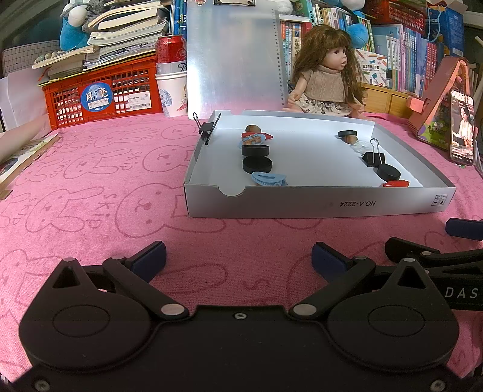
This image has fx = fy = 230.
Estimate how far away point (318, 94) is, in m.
0.472
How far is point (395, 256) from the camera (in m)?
0.141
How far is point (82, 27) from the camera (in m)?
0.369
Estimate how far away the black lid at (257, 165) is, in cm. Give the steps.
Actual span ≈ 3.4 cm
Opposite edges: (242, 165), (271, 165)
Apparent span = 271 - 242 = 29 px
Depth = focal length · actual span / apparent span = 230 · 3.4 / 29 = 27.0 cm
